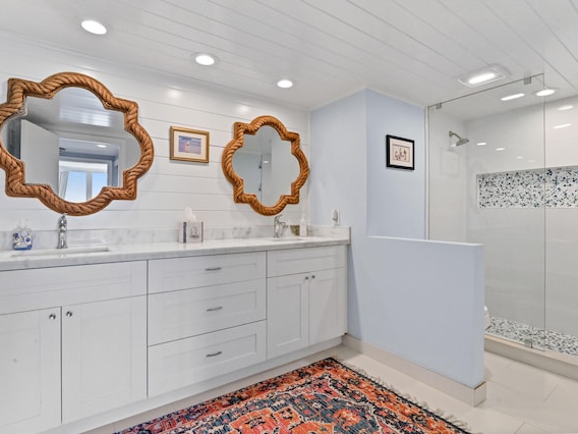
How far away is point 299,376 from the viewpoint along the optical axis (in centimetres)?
225

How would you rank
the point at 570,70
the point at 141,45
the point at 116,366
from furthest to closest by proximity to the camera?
1. the point at 570,70
2. the point at 141,45
3. the point at 116,366

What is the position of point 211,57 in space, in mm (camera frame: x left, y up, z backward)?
(536, 1097, -2117)

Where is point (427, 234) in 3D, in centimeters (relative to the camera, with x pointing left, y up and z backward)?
(-139, -18, -309)

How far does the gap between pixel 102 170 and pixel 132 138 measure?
1.04 ft

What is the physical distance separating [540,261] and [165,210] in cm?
312

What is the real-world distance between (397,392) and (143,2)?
2.75 m

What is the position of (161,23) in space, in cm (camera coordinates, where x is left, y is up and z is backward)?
(73, 110, -175)

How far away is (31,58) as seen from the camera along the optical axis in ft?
6.27

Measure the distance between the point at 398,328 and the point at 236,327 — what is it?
1237 millimetres

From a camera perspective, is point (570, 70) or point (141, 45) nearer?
point (141, 45)

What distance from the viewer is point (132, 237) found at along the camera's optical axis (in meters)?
2.20

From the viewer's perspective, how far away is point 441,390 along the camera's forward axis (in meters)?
2.07

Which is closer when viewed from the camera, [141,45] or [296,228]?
[141,45]

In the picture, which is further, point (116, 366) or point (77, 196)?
point (77, 196)

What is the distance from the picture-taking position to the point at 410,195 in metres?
2.95

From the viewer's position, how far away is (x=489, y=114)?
295cm

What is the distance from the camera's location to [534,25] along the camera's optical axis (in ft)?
5.77

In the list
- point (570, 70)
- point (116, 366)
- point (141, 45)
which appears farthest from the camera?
point (570, 70)

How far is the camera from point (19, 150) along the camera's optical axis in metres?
1.89

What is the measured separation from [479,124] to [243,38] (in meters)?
2.46

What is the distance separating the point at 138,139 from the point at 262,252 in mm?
1217

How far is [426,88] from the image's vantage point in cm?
267
